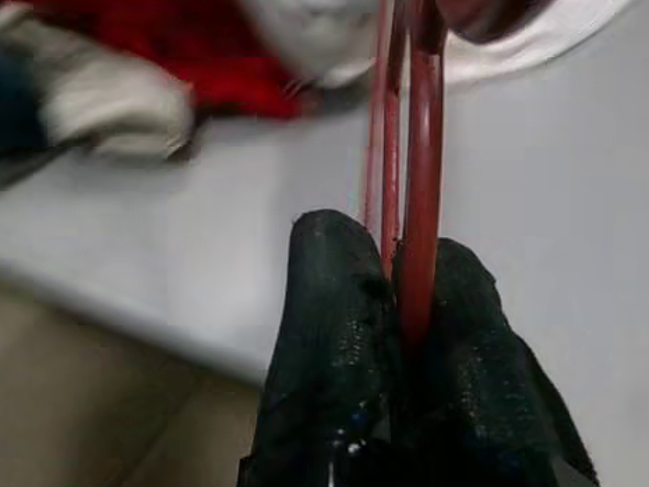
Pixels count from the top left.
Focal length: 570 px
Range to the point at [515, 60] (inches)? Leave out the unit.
15.9
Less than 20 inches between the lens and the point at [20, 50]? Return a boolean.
True
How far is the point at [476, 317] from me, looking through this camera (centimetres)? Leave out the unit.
6.8
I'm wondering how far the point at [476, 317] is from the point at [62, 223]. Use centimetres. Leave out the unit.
30.5
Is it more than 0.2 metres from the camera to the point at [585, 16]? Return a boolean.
True
